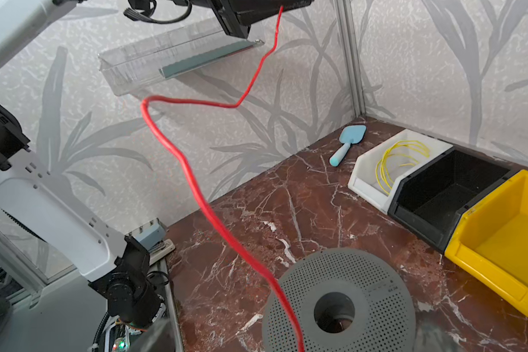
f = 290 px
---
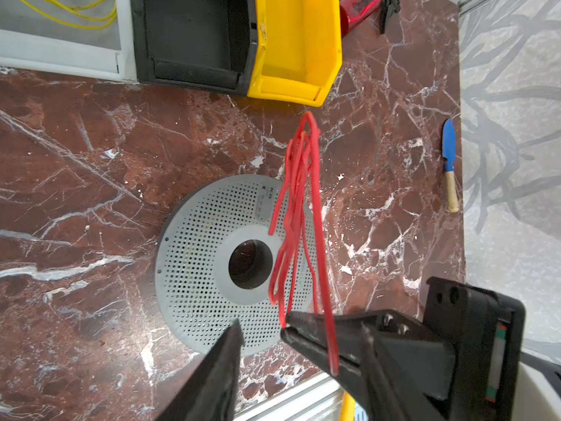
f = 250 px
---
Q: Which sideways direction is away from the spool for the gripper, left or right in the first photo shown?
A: Left.
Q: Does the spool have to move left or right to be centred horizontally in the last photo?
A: Right.
